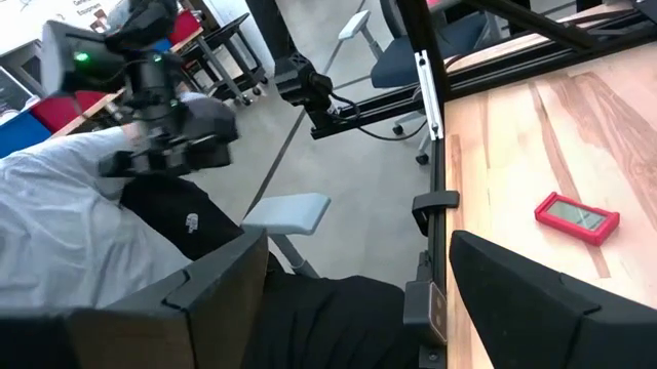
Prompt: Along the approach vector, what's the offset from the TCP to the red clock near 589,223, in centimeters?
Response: 19.4cm

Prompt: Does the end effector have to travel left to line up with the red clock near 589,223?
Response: No

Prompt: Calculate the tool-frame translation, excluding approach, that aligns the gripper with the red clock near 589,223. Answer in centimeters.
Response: 24.3cm to the right, 9.3cm down

